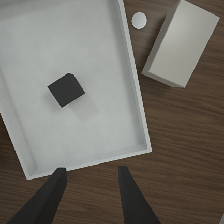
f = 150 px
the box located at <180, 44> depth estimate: 17.7 centimetres
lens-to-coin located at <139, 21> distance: 20.2 centimetres
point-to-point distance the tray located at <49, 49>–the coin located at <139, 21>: 12.8 centimetres
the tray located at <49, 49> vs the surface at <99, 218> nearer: The tray located at <49, 49>
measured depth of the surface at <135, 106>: 22.3 centimetres
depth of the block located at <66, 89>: 18.2 centimetres
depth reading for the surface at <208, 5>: 20.5 centimetres
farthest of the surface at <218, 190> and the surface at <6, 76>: The surface at <218, 190>
